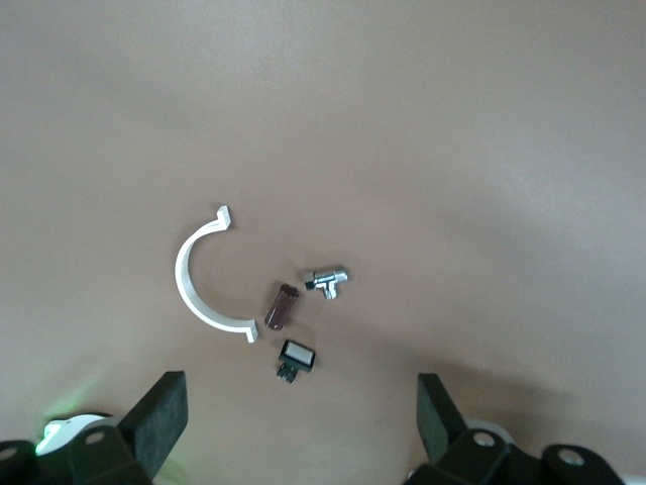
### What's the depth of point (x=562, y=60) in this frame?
0.435 m

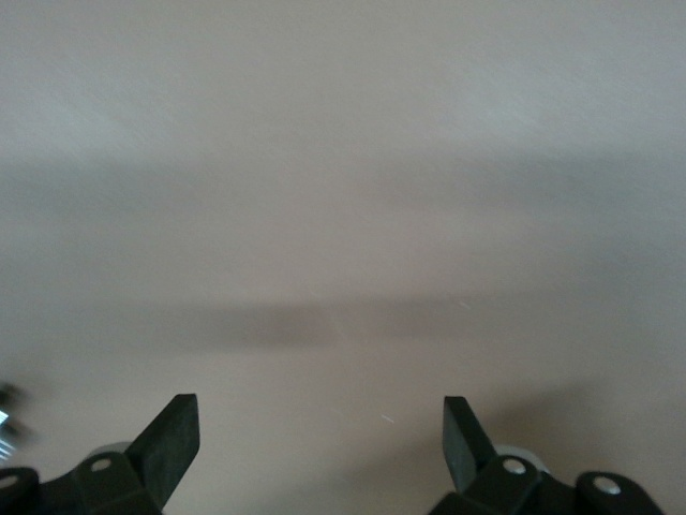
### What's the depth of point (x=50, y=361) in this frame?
0.265 m

